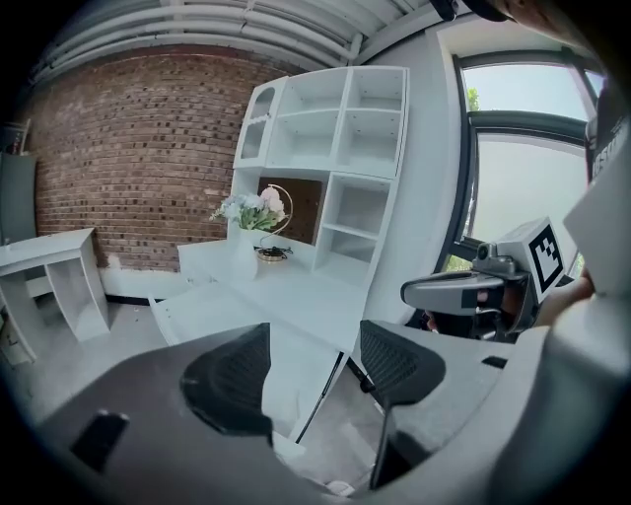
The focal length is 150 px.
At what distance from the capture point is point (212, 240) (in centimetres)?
115.9

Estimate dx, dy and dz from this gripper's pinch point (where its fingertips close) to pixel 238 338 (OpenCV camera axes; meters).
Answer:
(-0.050, -0.007, -0.043)

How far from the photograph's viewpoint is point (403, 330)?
0.220 feet

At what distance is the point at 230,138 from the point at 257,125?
43.8 centimetres

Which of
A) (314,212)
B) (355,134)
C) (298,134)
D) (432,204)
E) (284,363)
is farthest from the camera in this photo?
(314,212)

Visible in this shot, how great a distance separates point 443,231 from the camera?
26.52 inches

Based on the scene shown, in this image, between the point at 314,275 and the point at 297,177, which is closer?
the point at 314,275

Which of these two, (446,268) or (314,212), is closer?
(446,268)

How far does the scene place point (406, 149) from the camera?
647 millimetres

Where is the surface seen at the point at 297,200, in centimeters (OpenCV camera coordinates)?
(-19.5, -50.5, 142.0)

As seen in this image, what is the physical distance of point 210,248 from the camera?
2.591ft

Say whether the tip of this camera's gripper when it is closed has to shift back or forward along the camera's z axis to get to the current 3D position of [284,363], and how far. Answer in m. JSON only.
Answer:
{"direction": "forward", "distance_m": 0.274}

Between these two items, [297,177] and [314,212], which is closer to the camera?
[297,177]

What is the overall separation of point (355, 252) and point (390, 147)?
0.701m

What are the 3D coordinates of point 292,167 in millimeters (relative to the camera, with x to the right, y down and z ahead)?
(-129, -442, 712)

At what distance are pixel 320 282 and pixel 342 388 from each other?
827 mm

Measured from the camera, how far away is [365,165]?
0.788m

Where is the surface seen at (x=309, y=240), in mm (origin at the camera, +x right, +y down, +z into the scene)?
(-88, -129, 1645)

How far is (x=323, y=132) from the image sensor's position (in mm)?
821

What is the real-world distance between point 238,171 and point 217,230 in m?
0.561

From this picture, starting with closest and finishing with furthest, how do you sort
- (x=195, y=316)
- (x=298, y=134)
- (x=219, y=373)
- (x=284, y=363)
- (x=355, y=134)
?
(x=219, y=373) → (x=284, y=363) → (x=195, y=316) → (x=355, y=134) → (x=298, y=134)

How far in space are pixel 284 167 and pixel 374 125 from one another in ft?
1.751

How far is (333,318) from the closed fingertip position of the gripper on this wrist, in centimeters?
37.9

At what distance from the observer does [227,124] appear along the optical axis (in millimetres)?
907

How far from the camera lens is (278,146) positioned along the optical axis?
806 mm

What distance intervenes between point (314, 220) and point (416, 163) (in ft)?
3.687

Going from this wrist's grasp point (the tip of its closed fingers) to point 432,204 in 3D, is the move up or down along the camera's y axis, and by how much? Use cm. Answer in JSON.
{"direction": "up", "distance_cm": 27.8}
